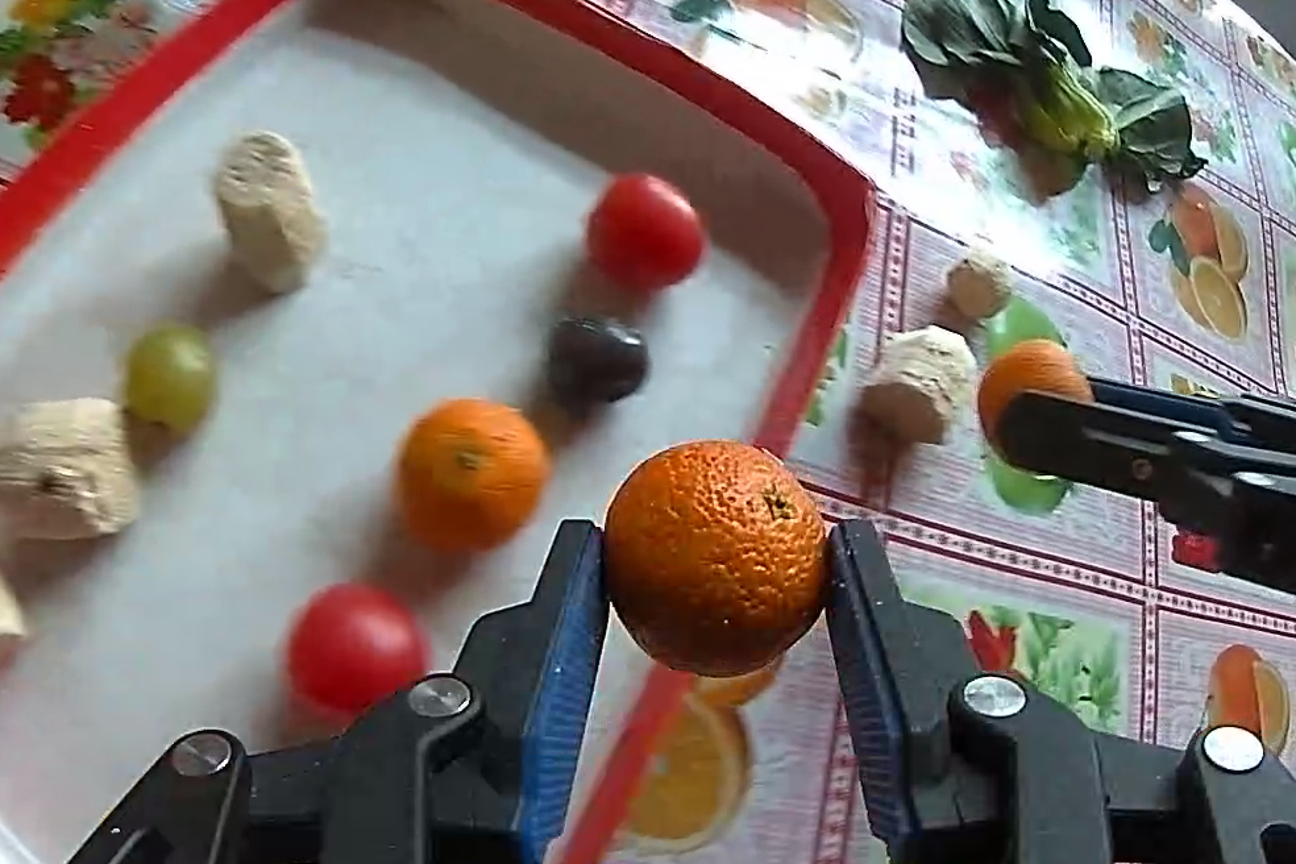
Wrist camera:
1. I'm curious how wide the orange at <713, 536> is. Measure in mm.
30 mm
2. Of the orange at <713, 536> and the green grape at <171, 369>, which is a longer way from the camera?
the green grape
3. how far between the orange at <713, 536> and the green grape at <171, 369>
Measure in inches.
5.3 in
